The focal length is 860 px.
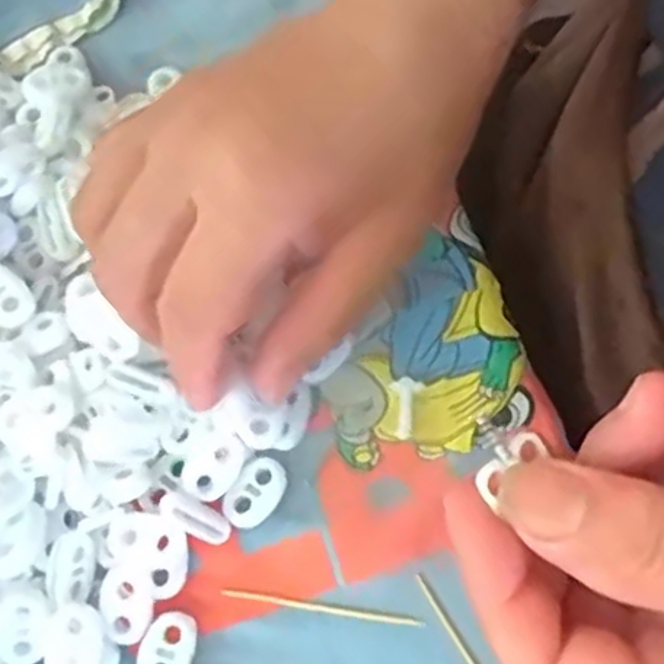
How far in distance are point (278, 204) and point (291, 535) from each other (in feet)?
0.339

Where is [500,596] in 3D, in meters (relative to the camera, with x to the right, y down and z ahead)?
(0.034, 0.053, 0.172)

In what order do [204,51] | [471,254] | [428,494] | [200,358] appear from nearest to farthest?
[200,358], [428,494], [471,254], [204,51]

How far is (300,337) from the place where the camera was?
0.241 metres

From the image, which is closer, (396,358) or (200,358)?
(200,358)

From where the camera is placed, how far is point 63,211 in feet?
0.916

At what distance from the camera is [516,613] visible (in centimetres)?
17.0

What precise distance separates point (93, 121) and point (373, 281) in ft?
0.416

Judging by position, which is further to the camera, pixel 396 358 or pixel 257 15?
pixel 257 15

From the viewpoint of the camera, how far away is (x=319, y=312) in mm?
239

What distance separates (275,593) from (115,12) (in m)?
0.219

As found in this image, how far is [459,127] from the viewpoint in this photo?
0.233m

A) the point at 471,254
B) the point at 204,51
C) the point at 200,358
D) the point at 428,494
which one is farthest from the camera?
the point at 204,51

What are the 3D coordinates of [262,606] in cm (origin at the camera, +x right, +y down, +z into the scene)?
(-2.0, 8.0, 25.3)

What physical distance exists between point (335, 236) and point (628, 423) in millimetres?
90

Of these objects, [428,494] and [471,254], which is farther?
[471,254]

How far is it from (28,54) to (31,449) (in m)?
0.157

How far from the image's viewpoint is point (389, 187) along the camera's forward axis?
0.733 ft

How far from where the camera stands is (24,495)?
0.813 feet

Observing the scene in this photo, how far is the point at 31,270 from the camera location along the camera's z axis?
0.932 feet

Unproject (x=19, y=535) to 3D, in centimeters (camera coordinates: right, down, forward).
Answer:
(-8.7, 5.7, 24.6)

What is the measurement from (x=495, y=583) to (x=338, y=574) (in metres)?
0.088

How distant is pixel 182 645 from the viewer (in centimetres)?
24.8
